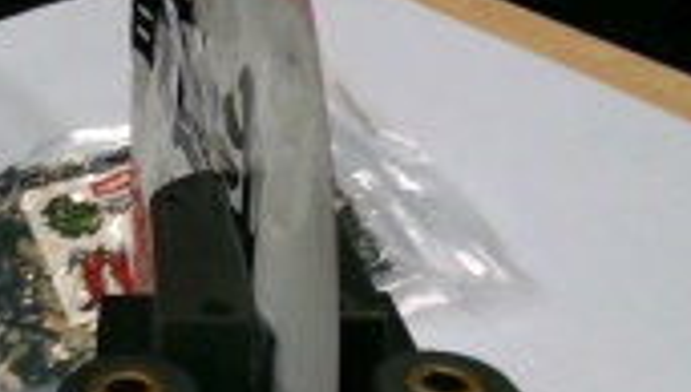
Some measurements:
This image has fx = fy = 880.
**Question:** Estimate the distance between the camera and pixel (46, 42).
**Answer:** I'd say 23.0 inches.

**Question:** Estimate the distance between the camera and pixel (636, 62).
**Answer:** I'd say 23.6 inches.

**Question:** Estimate the distance between the camera and pixel (664, 6).
**Answer:** I'd say 67.4 inches.

**Question:** Estimate the distance between the camera and pixel (70, 167).
**Answer:** I'd say 17.3 inches.

**Question:** Estimate the distance between the camera and pixel (240, 212).
**Answer:** I'd say 3.5 inches.

**Question:** Estimate the distance between the camera and pixel (454, 373).
**Answer:** I'd say 3.0 inches.

**Question:** distance camera pixel (393, 115)
**Answer:** Maybe 20.2 inches.

**Question:** In three-dimensional space, how far apart are pixel (393, 115) and pixel (46, 42)?
**Answer:** They're about 9.9 inches apart.

